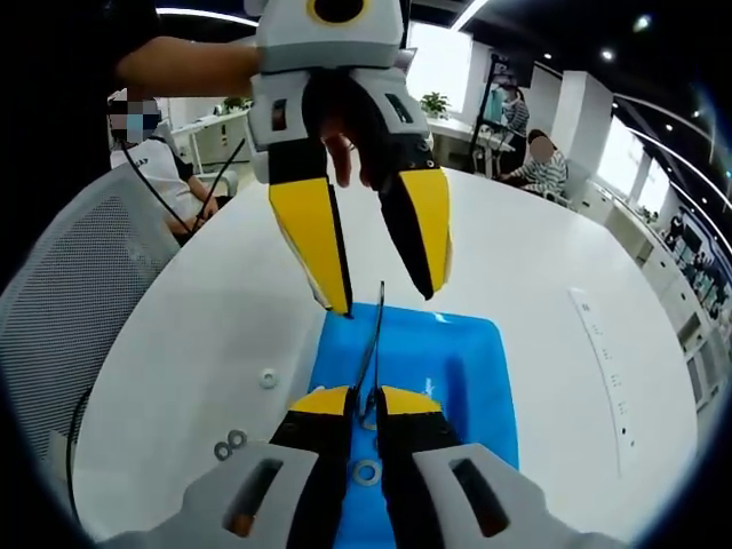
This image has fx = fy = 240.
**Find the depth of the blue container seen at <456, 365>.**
0.181 m

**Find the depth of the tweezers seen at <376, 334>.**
0.169 m

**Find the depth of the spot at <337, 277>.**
0.077 m

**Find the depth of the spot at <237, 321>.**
0.198 m

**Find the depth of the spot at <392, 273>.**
0.265 m

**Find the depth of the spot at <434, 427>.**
0.069 m

